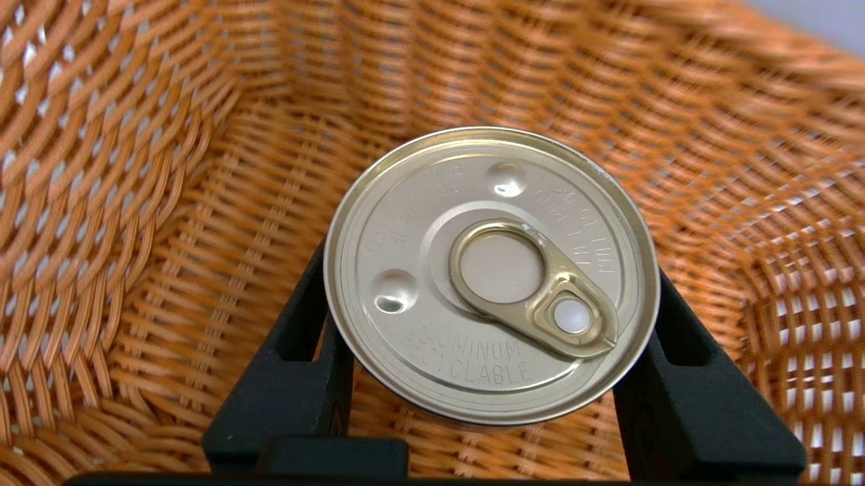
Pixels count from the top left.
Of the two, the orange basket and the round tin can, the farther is the orange basket.
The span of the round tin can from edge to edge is 7cm.
